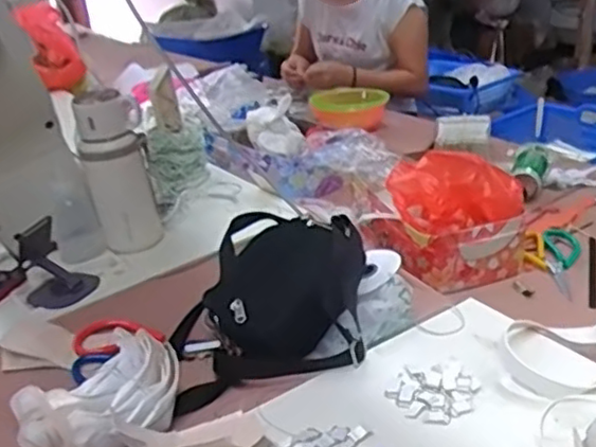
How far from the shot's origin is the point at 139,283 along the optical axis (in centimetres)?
92.7

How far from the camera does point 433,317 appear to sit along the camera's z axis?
0.802 metres

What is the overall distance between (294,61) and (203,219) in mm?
1008

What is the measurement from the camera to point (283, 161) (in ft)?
4.356

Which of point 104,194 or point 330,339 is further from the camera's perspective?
point 104,194

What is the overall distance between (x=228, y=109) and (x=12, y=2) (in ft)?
2.694

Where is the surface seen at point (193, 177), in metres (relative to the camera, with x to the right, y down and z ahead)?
(-0.180, -0.079, 1.225)

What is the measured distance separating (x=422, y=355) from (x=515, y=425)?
13.0cm

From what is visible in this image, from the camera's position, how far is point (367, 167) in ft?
3.906

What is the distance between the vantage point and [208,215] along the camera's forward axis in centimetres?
108.5

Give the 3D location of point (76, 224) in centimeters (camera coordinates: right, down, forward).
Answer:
(-31.1, 0.1, 101.0)

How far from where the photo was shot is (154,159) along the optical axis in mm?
1160

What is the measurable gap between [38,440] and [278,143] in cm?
82.4

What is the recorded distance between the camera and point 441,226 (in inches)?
39.35

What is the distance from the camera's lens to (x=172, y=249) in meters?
1.031

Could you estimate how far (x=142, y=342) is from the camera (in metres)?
0.734

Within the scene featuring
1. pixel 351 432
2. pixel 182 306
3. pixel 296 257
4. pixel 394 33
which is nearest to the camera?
pixel 351 432

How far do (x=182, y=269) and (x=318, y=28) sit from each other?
3.993 feet

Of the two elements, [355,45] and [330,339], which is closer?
[330,339]

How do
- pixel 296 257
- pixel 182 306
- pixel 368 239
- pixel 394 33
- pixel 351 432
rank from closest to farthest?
pixel 351 432, pixel 296 257, pixel 182 306, pixel 368 239, pixel 394 33

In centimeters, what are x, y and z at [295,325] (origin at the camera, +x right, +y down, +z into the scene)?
(-0.2, 12.2, 82.7)

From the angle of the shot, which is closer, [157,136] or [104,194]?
[104,194]
